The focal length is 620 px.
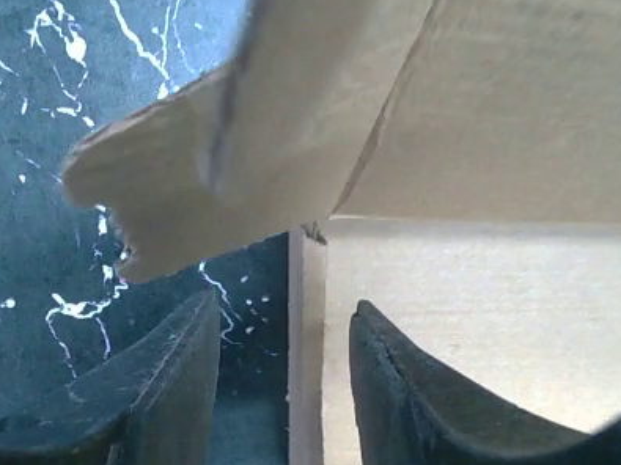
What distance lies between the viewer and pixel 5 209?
0.187m

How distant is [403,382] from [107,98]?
138 mm

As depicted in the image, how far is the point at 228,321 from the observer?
0.198 m

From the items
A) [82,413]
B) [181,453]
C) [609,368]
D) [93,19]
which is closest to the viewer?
[82,413]

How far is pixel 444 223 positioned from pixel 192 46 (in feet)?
0.316

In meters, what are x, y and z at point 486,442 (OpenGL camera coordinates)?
(0.019, -0.023, -0.067)

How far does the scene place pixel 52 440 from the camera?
0.211 feet

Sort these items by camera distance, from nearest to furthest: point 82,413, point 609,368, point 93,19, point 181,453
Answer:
point 82,413, point 181,453, point 93,19, point 609,368

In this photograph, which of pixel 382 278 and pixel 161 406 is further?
pixel 382 278

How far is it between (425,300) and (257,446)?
2.89 inches

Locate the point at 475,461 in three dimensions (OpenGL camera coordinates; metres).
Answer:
(0.014, -0.019, -0.052)

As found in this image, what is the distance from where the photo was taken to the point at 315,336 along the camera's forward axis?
14.8 cm

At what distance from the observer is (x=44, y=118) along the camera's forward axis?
186mm

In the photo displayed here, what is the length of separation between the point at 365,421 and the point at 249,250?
0.091m

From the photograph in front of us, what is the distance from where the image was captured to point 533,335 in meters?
0.203

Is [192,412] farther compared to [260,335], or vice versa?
[260,335]

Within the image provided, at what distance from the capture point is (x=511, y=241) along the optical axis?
0.654ft

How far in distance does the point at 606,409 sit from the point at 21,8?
22.7cm

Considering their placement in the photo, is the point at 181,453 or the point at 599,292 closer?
the point at 181,453

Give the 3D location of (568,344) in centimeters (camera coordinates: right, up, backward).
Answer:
(8.5, -3.7, -20.4)

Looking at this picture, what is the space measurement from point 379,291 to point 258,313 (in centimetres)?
3.9

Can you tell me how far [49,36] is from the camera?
184 mm

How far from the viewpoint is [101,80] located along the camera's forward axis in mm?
187
